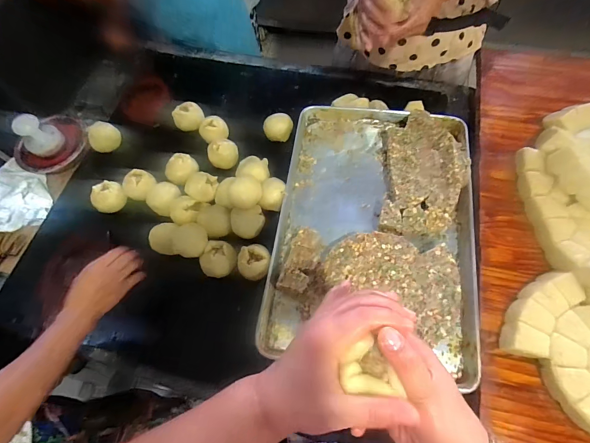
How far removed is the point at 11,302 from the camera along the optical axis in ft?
2.37

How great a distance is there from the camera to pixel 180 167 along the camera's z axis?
0.77 metres

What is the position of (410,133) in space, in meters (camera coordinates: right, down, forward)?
(0.273, -0.209, 0.762)

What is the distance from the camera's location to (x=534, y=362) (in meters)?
0.57

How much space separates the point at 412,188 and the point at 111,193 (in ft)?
2.25

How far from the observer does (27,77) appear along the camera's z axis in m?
0.83

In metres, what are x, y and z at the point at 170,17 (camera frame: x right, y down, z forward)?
(-0.362, -0.591, 0.935)

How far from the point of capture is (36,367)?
1.394ft

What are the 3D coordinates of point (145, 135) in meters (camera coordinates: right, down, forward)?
(-0.439, -0.253, 0.942)

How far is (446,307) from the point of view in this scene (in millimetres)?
593

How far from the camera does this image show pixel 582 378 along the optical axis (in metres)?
0.52

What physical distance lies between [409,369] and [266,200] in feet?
1.71

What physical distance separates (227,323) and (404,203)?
0.49m

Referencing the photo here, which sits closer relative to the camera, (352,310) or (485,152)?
(352,310)

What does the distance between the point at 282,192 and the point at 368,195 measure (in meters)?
0.21

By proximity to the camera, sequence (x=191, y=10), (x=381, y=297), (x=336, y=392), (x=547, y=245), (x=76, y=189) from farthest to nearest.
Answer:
1. (x=191, y=10)
2. (x=76, y=189)
3. (x=547, y=245)
4. (x=381, y=297)
5. (x=336, y=392)

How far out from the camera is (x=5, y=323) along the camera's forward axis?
70.6 centimetres

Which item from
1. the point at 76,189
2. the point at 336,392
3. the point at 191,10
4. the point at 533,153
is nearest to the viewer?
the point at 336,392

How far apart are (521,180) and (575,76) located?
545mm

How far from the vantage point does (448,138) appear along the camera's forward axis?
2.435 ft

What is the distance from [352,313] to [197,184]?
0.57 m

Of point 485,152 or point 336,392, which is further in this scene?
point 485,152

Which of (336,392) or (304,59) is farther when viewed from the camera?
(304,59)
